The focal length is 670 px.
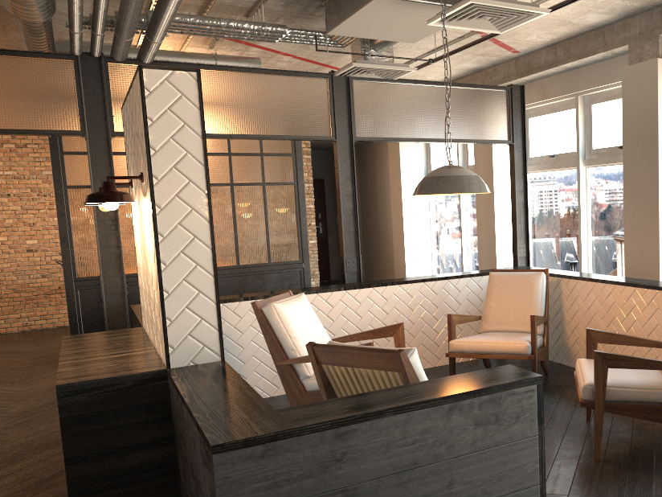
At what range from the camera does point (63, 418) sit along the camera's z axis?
311cm

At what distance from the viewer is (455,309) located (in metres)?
6.17

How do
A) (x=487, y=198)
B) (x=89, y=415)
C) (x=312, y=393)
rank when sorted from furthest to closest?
1. (x=487, y=198)
2. (x=312, y=393)
3. (x=89, y=415)

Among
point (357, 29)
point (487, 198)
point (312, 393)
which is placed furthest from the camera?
point (487, 198)

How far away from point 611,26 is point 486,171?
2.61 metres

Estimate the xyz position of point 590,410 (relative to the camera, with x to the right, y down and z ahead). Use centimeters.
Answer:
(169, 108, 416)

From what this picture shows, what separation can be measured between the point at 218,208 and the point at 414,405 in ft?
17.4

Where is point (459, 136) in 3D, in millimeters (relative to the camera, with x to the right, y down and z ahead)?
(1318, -1178, 6951)

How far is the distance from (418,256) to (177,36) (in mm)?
5196

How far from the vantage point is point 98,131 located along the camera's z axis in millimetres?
5997

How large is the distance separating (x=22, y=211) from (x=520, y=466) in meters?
9.24

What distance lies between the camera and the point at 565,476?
11.1 feet

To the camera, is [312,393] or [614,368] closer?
[614,368]

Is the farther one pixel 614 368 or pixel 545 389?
pixel 545 389

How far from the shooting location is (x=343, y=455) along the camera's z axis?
2212 millimetres

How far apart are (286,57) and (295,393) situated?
4255 millimetres

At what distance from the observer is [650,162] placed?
17.7 ft

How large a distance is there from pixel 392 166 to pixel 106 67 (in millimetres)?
5608

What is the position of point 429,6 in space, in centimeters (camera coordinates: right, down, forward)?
(67, -168, 471)

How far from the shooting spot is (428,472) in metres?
2.31

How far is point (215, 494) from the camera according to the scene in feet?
6.89

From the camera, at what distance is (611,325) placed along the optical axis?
16.6 feet
